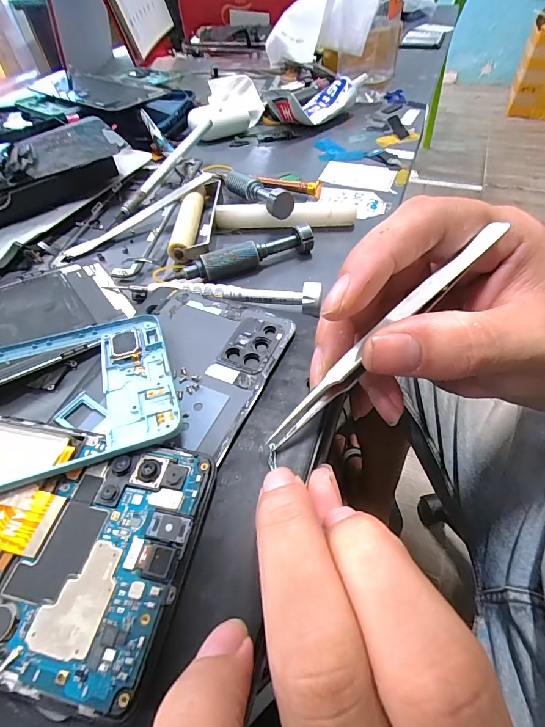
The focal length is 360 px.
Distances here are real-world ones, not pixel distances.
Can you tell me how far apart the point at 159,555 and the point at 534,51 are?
9.319 ft

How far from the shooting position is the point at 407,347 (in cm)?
11.8

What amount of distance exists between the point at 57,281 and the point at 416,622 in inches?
9.32

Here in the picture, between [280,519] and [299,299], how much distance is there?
12.7 cm

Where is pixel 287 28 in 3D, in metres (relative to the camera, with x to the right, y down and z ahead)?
(0.017, -0.386, 0.410)

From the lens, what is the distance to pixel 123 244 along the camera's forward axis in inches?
9.88

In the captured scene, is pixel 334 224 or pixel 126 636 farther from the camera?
pixel 334 224

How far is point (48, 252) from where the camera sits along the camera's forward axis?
247 millimetres

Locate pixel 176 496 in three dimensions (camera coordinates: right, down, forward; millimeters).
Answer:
(-32, 44, 117)

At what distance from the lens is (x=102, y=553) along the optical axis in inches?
4.20

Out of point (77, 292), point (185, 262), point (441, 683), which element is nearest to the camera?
point (441, 683)

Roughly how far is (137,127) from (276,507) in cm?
39.4

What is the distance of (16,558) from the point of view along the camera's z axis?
0.352 ft

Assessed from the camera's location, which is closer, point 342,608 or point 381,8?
point 342,608

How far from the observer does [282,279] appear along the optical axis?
8.84 inches

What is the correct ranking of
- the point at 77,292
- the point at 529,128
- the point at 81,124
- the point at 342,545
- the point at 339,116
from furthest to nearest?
1. the point at 529,128
2. the point at 339,116
3. the point at 81,124
4. the point at 77,292
5. the point at 342,545

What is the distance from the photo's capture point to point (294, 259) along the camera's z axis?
0.234 meters

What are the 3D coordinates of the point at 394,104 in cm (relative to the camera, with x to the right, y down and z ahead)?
(13.5, -28.8, 39.5)

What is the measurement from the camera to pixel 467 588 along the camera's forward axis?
0.706 metres

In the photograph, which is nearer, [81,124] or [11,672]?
[11,672]

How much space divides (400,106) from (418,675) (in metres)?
0.484

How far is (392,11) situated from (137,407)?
0.450m

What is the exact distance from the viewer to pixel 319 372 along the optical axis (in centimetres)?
13.2
